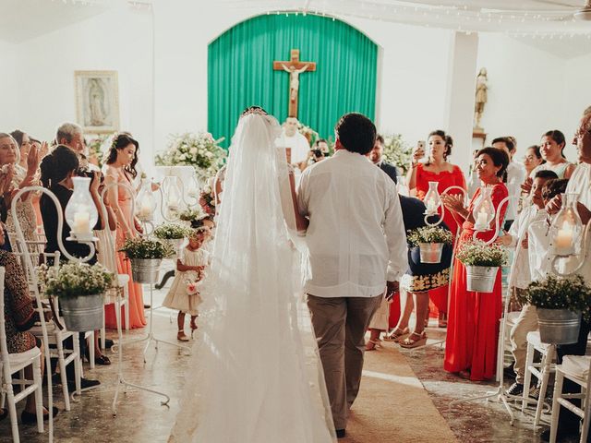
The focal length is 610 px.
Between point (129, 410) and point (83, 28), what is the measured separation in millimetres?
7449

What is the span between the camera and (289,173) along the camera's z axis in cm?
345

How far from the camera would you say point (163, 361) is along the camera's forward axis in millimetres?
4875

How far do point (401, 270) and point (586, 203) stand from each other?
3.79ft

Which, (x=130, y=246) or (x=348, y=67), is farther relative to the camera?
(x=348, y=67)

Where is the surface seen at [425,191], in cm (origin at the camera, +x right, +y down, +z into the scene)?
(130, -30, 614)

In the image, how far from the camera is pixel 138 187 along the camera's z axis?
625 centimetres

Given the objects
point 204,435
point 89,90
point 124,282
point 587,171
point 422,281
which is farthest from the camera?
point 89,90

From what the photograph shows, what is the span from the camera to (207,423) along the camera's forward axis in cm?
306

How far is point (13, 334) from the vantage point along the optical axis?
3248 mm

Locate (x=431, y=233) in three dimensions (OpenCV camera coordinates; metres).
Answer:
(1.01, 0.09, 4.55)

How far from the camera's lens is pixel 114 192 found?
5.23 metres

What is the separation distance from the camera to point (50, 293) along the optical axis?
9.70 ft

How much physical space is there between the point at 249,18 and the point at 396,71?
9.78 feet

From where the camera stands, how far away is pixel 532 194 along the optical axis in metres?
4.26

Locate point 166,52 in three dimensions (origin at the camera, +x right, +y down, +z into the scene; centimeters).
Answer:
(-233, -306, 1110)

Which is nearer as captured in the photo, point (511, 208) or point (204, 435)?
point (204, 435)

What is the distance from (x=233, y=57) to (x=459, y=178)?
6.92 m

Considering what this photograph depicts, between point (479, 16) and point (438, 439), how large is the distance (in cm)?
553

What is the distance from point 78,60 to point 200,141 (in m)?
2.44

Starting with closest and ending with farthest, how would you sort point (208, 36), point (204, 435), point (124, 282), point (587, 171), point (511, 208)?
point (204, 435), point (587, 171), point (124, 282), point (511, 208), point (208, 36)

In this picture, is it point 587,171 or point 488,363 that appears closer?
point 587,171

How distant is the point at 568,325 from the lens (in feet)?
10.1
